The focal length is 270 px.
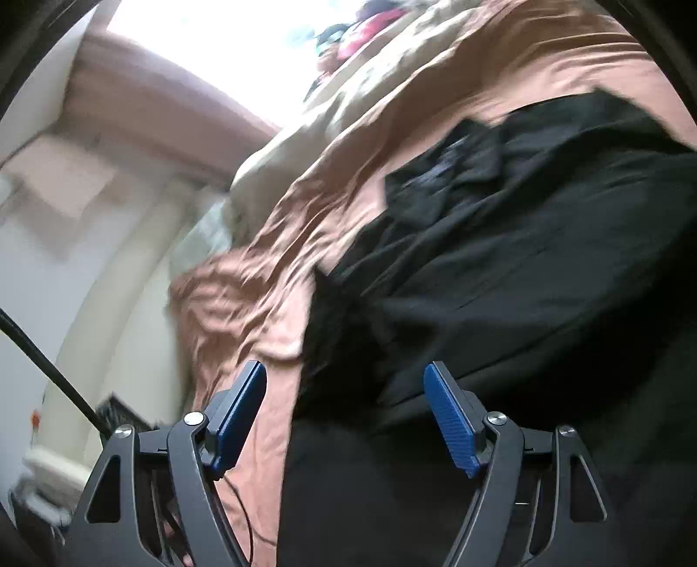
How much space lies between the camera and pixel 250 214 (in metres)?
0.920

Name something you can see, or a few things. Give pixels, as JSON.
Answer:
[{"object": "sheet", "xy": [262, 271]}]

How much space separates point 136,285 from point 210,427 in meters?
1.413

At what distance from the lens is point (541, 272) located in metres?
0.173

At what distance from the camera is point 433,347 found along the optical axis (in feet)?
0.743

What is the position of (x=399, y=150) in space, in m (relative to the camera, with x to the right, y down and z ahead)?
(0.104, -0.274, 0.470)

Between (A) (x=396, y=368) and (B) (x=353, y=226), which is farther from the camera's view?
(B) (x=353, y=226)

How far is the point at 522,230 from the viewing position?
0.209 meters

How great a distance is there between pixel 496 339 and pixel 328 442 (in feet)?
0.679

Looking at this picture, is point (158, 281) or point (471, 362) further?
point (158, 281)

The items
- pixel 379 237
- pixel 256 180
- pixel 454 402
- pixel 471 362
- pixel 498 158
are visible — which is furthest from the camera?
pixel 256 180

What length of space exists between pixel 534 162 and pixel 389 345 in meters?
0.253

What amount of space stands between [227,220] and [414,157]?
0.836 metres

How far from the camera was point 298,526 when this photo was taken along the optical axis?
229 mm

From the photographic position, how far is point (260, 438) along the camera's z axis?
0.413 meters

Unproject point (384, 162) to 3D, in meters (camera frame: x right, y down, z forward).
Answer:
(0.079, -0.258, 0.494)

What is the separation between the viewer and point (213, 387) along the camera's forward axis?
71.2cm

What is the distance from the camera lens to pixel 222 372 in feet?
2.293
